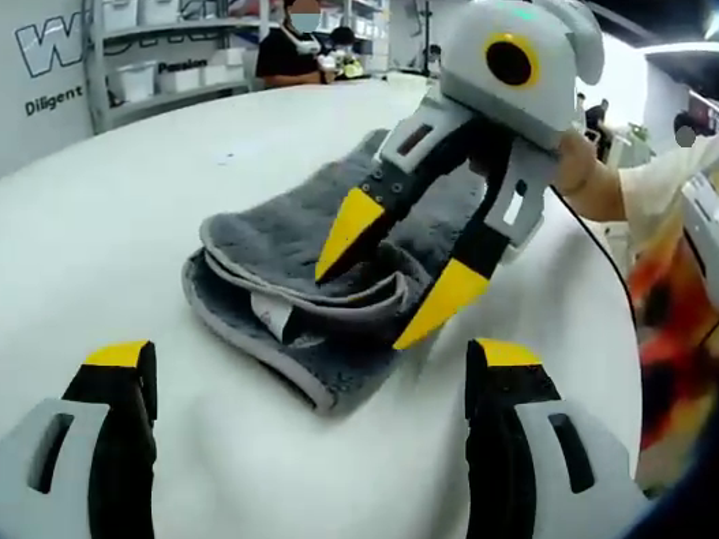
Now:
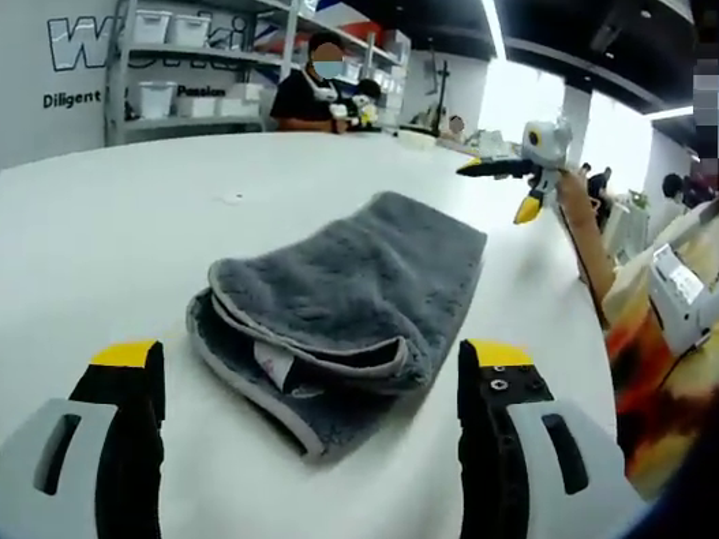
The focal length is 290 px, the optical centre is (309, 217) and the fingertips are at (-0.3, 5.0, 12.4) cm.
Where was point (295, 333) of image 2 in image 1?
[293, 281]
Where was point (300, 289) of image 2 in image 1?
[296, 235]
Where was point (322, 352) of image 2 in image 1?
[321, 298]
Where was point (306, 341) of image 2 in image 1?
[304, 289]
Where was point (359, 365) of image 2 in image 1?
[359, 305]
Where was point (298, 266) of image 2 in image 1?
[292, 212]
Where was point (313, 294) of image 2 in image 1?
[309, 238]
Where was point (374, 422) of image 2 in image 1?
[383, 365]
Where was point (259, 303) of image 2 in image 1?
[254, 253]
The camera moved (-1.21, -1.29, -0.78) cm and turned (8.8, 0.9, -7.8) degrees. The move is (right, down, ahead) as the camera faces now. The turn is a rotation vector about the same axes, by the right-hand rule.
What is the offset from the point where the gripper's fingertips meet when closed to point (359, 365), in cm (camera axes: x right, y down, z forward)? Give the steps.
Match in image 1: (359, 305)
Lens distortion: too large to triangulate
Estimated depth ~ 13.6 cm
Right of the camera ~ 2.6 cm
Down from the camera ~ 7.7 cm
From the fingertips = (right, down, depth) - fingertips = (2.6, 7.7, 13.6) - (-0.3, 5.0, 12.4) = (2.9, 2.7, 1.2) cm
Is that point where the fingertips would close? no
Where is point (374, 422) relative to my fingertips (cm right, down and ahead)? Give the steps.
Match in image 1: (383, 365)
Lens distortion: too large to triangulate
Estimated depth ~ 13.2 cm
Right of the camera ~ 3.7 cm
Down from the camera ~ 11.7 cm
From the fingertips = (right, down, depth) - fingertips = (3.7, 11.7, 13.2) - (-0.3, 5.0, 12.4) = (4.0, 6.7, 0.8) cm
Is that point where the fingertips would close? no
